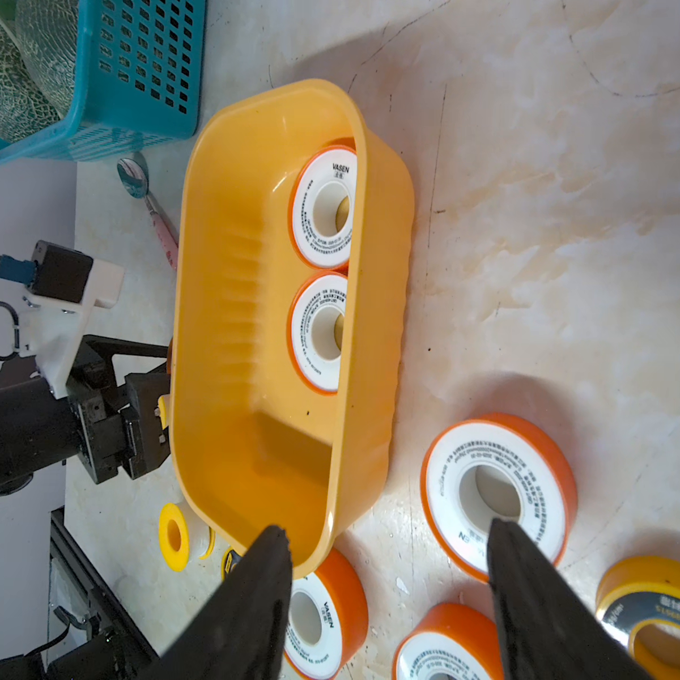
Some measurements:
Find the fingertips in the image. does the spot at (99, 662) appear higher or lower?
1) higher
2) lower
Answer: 2)
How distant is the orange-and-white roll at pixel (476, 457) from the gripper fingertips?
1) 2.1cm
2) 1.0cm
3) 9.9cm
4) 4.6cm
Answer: 3)
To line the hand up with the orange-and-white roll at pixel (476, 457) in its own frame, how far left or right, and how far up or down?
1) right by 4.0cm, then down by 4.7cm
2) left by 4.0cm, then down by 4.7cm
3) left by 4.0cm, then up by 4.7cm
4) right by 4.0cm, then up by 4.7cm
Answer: 1)
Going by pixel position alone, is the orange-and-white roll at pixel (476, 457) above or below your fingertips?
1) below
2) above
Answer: 2)
